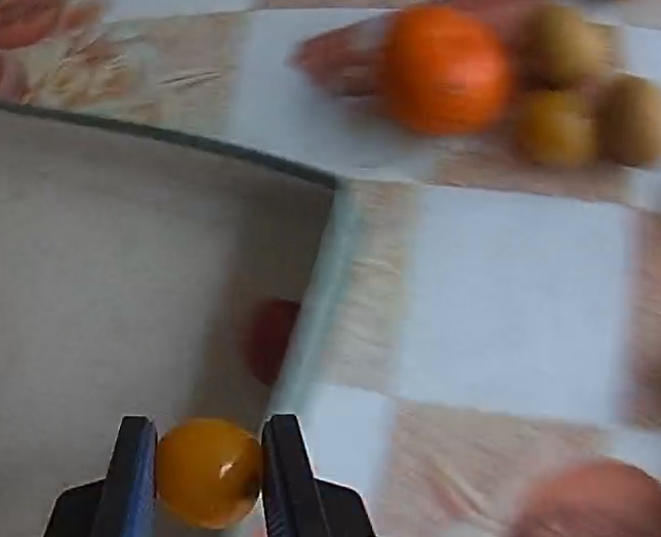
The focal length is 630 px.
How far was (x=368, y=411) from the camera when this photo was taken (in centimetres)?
17.7

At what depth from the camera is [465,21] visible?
0.550 ft

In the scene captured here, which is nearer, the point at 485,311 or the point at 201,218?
the point at 485,311

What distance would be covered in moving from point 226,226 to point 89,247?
0.051 meters

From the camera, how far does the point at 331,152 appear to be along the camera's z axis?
19.6 centimetres

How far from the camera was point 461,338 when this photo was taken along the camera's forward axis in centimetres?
17.6

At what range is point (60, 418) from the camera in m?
0.191

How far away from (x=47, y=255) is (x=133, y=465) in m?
0.140

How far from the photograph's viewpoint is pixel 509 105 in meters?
0.187

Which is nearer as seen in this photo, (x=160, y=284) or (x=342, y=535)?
(x=342, y=535)

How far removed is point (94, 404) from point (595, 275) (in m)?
0.159

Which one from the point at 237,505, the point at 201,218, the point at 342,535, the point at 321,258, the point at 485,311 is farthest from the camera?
the point at 201,218

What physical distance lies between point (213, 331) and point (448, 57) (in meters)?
0.105

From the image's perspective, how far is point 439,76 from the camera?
163mm

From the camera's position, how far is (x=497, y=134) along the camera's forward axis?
0.186m

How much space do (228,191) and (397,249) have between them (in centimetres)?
5.6

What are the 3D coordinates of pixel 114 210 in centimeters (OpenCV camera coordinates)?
(-7.3, -2.0, 20.6)

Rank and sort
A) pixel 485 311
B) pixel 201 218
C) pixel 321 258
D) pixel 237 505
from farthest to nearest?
pixel 201 218 > pixel 485 311 > pixel 321 258 > pixel 237 505

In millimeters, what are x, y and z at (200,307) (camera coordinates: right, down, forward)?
(-40, 12, 191)

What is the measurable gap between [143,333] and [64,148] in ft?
0.248

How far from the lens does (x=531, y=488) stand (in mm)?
162

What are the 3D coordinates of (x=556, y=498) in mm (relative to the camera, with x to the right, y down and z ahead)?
(65, 62, 160)

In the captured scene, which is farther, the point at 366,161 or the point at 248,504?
the point at 366,161
